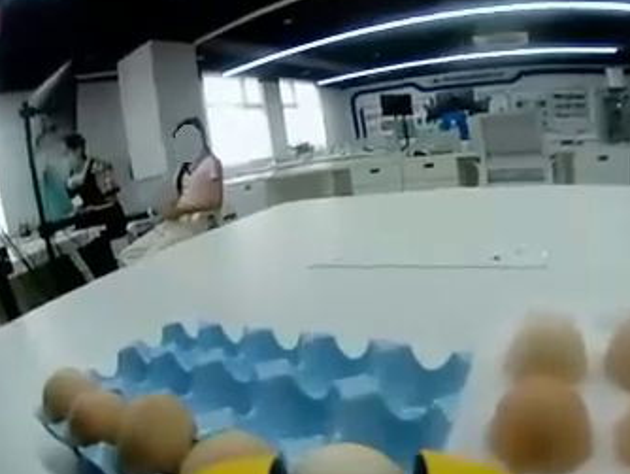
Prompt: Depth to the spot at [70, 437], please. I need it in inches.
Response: That's 6.1 in.

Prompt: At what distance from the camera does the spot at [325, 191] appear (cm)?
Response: Roughly 344.4 cm from the viewpoint.

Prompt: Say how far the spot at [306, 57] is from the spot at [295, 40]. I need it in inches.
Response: 27.0 in or so.

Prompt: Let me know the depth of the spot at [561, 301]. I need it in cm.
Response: About 27.8 cm.

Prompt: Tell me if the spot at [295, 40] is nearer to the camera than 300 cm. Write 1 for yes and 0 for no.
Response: 0

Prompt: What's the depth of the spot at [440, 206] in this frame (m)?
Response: 0.750 m from the camera.

